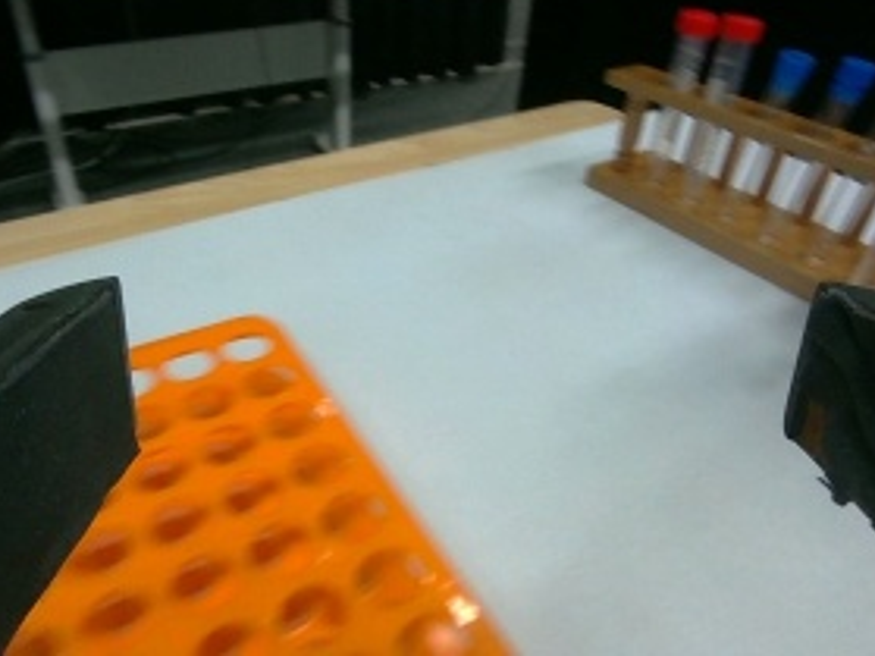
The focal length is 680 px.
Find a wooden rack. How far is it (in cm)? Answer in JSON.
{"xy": [719, 218], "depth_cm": 43.9}
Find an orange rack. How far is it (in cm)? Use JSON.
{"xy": [255, 553], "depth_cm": 19.2}
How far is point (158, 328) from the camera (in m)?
0.351
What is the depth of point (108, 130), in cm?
207.9
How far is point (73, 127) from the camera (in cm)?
204.7
